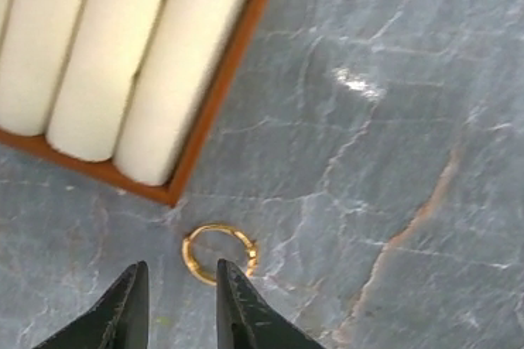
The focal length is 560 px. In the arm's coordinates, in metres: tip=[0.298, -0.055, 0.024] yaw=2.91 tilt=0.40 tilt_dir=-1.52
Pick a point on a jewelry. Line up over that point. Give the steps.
Jewelry: at (199, 273)
Where the gripper would land: (187, 245)
Gap right in the picture: about 0.003 m
Gap up in the picture: about -0.010 m
Picture right, in the arm's axes = (cos(yaw), sin(yaw)) = (cos(2.91), sin(2.91)) = (-0.973, 0.230)
Picture up, in the arm's axes = (-sin(yaw), cos(yaw)) = (-0.230, -0.973)
Move = gap right * picture right + gap up * picture up = 0.003 * (-0.973, 0.230) + (-0.010) * (-0.230, -0.973) = (-0.001, 0.010) m
Target = tip + move = (0.298, -0.055) + (-0.001, 0.010) = (0.297, -0.045) m
Length of the move = sqrt((-0.001)^2 + 0.010^2) = 0.010 m
Lined up before the move (within 0.02 m)? 0.010 < 0.02, so yes
